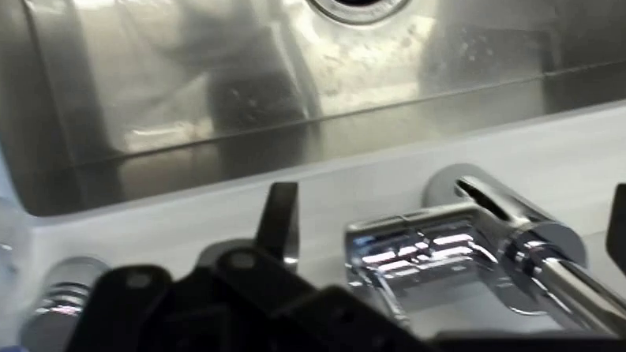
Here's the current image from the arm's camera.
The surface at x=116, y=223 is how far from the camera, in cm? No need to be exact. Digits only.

36

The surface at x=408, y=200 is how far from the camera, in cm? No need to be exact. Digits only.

39

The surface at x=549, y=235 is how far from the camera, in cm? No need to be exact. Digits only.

29

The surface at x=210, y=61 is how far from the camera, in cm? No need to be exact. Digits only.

52

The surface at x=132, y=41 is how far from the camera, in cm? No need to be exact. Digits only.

50

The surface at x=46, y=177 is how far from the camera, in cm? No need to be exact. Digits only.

45

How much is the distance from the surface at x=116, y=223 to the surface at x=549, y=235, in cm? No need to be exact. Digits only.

25

